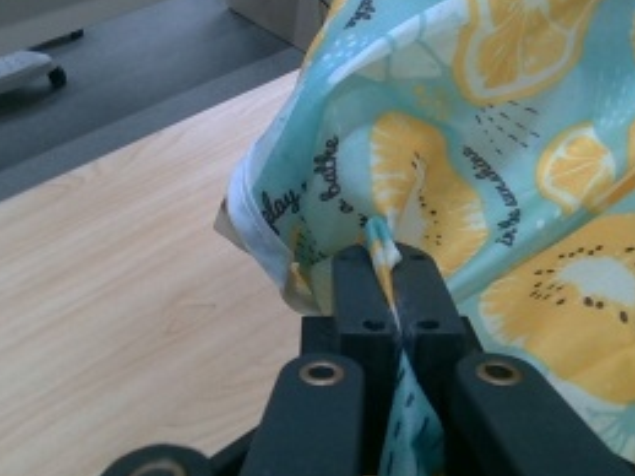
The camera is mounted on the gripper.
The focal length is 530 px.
What distance separates the fabric at (599, 209) from the camera?
(a) 423 mm (b) 165 mm (c) 264 mm (d) 103 mm

b

Can you tell if pixel (96, 197) is more than 200 mm away from the camera?
(a) No (b) Yes

b

How far does the camera sit from pixel (462, 209)?
(a) 92 mm (b) 53 mm (c) 284 mm (d) 162 mm

d

how far is the fabric at (599, 209) from pixel (96, 197) in real life
(a) 729 mm (b) 334 mm (c) 1590 mm (d) 153 mm

b

Pixel (87, 160) and pixel (177, 474): which one is nearer to the camera?
(a) pixel (87, 160) (b) pixel (177, 474)

b

distance camera pixel (550, 214)
(a) 163 mm (b) 44 mm (c) 85 mm (d) 23 mm

a

Using depth, how far is pixel (87, 160) from pixel (77, 87)?
(a) 95 mm (b) 196 mm (c) 403 mm (d) 828 mm

c

Find the distance between pixel (190, 47) and the camera.
(a) 1806 mm (b) 3365 mm

a

